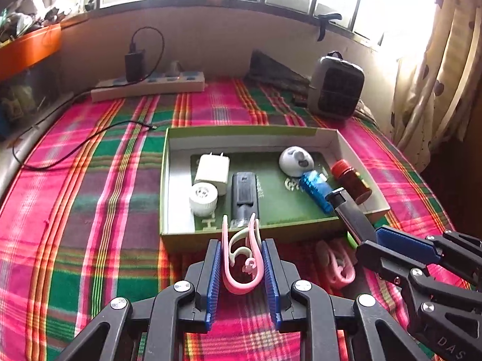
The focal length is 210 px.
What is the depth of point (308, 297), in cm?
7.0
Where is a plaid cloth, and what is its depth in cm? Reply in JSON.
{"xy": [75, 239], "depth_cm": 15.7}
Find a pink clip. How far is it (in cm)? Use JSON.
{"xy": [254, 265], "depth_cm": 11.2}
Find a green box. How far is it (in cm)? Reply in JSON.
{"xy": [290, 216], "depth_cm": 21.4}
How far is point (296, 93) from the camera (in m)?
0.48
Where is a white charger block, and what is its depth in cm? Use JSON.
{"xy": [212, 171], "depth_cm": 21.2}
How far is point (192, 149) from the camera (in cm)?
26.2
